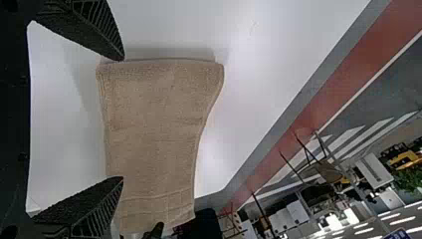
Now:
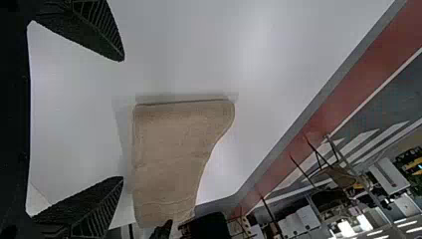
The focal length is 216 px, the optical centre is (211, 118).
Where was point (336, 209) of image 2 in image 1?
[325, 204]
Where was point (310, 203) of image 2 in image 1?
[299, 198]
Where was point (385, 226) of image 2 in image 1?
[370, 219]
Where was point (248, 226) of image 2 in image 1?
[239, 222]
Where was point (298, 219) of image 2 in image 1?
[287, 214]
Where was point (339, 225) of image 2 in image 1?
[327, 219]
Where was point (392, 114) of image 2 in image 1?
[377, 111]
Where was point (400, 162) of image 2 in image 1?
[385, 158]
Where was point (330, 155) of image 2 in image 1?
[319, 152]
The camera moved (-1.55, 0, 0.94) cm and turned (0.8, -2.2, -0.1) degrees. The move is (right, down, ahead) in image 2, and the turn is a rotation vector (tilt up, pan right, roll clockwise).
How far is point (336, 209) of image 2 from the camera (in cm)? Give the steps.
Same point in image 1: (325, 204)
Lens distortion: small
With the camera's turn undone = (325, 204) rotated by (-0.8, 2.2, 0.1) degrees = (336, 210)
Shift in y = 210 - 209 = 1 px, too small to triangulate
Depth ≈ 758.1 cm
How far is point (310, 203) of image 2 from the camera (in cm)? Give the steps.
Same point in image 1: (299, 198)
Lens distortion: small
With the camera's turn undone = (299, 198) rotated by (-0.8, 2.2, 0.1) degrees = (309, 203)
Shift in x = 309 - 310 = -1 px, too small to triangulate
Depth ≈ 794.8 cm
